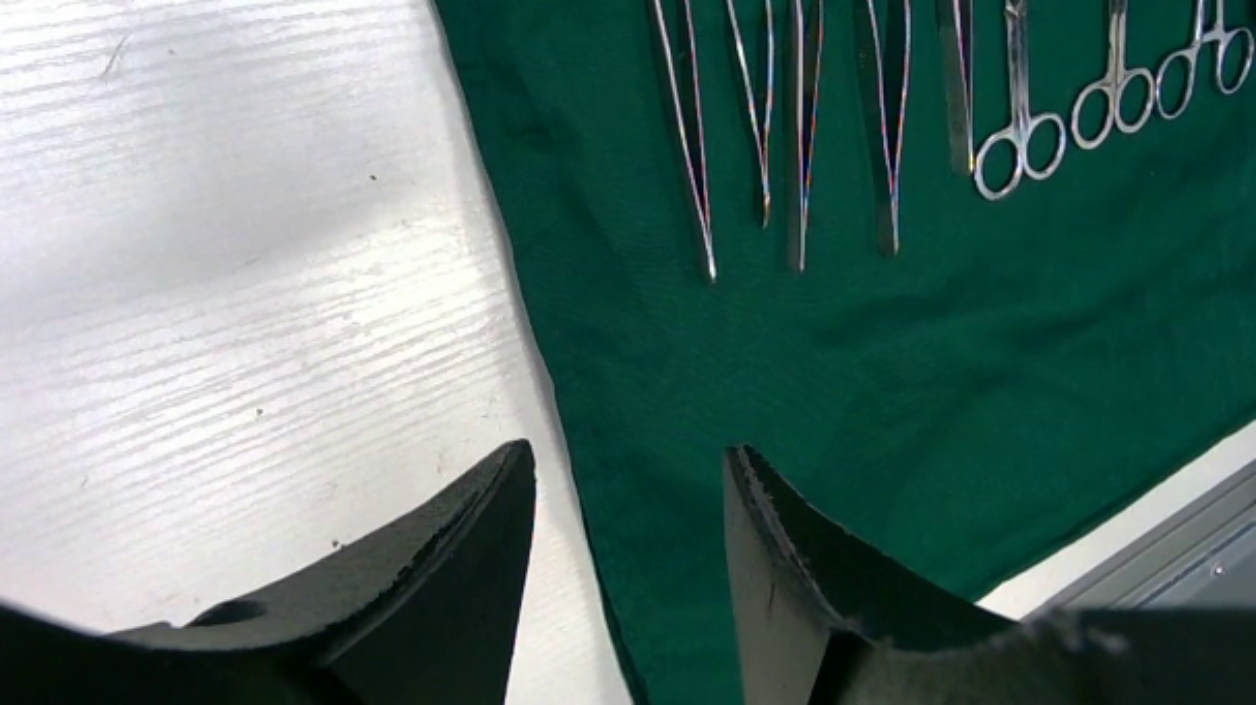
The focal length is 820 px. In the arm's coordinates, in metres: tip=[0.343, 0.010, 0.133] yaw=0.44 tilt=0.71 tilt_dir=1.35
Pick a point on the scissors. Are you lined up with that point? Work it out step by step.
Scissors: at (1023, 125)
Going straight down, the gripper lands at: (466, 306)
Offset right in the image ≈ 0.233 m
Offset up in the image ≈ 0.048 m
Image right, in the arm's axes = (cos(yaw), sin(yaw)) = (cos(0.44), sin(0.44)) = (0.905, 0.426)
Image up, in the arm's axes = (-sin(yaw), cos(yaw)) = (-0.426, 0.905)
Move = offset right × image right + offset up × image up = 0.233 × (0.905, 0.426) + 0.048 × (-0.426, 0.905) = (0.190, 0.143) m
Target = tip + move = (0.343, 0.010) + (0.190, 0.143) = (0.533, 0.153) m
Length of the move = √(0.190² + 0.143²) = 0.238 m
Lined up (within 0.02 m)? 0.238 ≥ 0.02, so no
